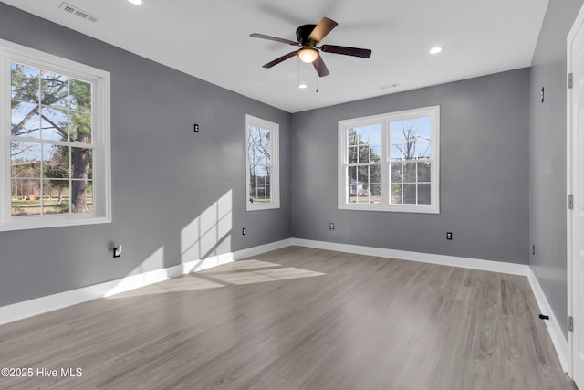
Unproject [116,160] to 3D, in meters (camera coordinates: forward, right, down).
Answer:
(3.42, -2.08, -0.41)

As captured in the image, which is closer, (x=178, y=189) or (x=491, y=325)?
(x=491, y=325)

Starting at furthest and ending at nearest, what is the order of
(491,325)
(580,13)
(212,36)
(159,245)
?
(159,245)
(212,36)
(491,325)
(580,13)

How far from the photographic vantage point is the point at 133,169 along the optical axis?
11.8ft

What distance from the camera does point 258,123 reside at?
18.2 feet

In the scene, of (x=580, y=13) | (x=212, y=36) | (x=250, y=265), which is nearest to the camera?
(x=580, y=13)

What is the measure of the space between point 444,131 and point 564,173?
9.27 feet

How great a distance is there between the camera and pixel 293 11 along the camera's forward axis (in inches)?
108

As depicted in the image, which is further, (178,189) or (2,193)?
(178,189)

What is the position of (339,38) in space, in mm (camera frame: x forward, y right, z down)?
(3240, 538, -1753)

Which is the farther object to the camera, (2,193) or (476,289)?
(476,289)

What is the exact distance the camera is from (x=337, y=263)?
4754 millimetres

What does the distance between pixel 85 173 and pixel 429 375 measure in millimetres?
3789

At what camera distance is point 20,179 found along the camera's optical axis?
9.20ft

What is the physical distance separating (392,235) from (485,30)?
3.22 m

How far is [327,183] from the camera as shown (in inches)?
232

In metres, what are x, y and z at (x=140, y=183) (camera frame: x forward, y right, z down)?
(3.66, -1.93, -0.15)

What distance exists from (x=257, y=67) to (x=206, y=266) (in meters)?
3.05

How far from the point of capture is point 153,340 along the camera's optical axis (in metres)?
2.32

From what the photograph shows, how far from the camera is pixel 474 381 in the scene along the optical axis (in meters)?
1.79

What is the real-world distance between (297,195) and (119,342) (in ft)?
14.5

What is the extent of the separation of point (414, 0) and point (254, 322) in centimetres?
326

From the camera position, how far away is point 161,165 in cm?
390
